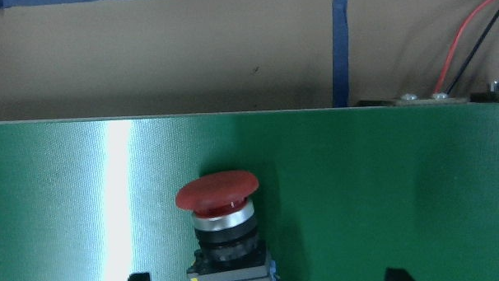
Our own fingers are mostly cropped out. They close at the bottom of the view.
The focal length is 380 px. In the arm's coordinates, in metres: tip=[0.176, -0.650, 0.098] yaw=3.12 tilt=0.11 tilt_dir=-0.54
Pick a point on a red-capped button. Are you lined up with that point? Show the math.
Red-capped button: at (217, 194)
Spot straight below the gripper: (266, 268)
Offset right in the image ≈ -0.022 m
Offset up in the image ≈ 0.033 m
Image right, in the arm's axes = (cos(yaw), sin(yaw)) = (cos(3.12), sin(3.12)) = (-1.000, 0.022)
Image up, in the arm's axes = (-sin(yaw), cos(yaw)) = (-0.022, -1.000)
Move = offset right · image right + offset up · image up = -0.022 · (-1.000, 0.022) + 0.033 · (-0.022, -1.000) = (0.021, -0.033) m
Target = tip + move = (0.176, -0.650) + (0.021, -0.033) = (0.197, -0.683) m
Length of the move = √(0.021² + (-0.033)²) = 0.039 m
Lined up (within 0.02 m)? 0.039 ≥ 0.02, so no
